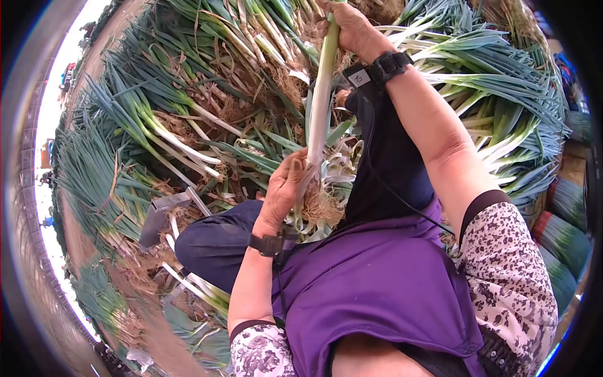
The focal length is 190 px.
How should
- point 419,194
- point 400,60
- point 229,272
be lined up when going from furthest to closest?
point 229,272 > point 419,194 > point 400,60

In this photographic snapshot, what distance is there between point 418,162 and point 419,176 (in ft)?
0.081

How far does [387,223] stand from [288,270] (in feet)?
0.708

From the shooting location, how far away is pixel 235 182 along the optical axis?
0.798 metres

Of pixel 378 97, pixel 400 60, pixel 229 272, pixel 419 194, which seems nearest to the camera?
pixel 400 60

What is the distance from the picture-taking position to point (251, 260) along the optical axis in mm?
309

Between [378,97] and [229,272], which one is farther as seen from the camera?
[229,272]

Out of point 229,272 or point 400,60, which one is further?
point 229,272

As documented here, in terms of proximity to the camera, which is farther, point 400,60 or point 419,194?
point 419,194

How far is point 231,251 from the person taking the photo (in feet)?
1.308

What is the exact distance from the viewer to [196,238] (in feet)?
1.265

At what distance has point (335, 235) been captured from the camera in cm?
34.7

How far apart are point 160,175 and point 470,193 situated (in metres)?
1.122

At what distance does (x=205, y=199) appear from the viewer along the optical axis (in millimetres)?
870

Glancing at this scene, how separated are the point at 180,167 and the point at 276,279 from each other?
0.799m

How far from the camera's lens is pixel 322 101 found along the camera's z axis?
28.5 centimetres

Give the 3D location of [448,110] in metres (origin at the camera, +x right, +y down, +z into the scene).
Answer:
(0.199, -0.115, 0.194)

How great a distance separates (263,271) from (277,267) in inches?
2.94

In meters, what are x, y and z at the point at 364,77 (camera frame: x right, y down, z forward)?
(0.086, -0.170, 0.237)

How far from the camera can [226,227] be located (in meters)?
0.451

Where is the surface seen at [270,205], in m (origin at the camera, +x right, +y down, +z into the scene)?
(-0.057, 0.020, 0.317)

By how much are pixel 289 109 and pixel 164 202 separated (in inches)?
21.81

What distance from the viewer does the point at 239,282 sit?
30.5cm
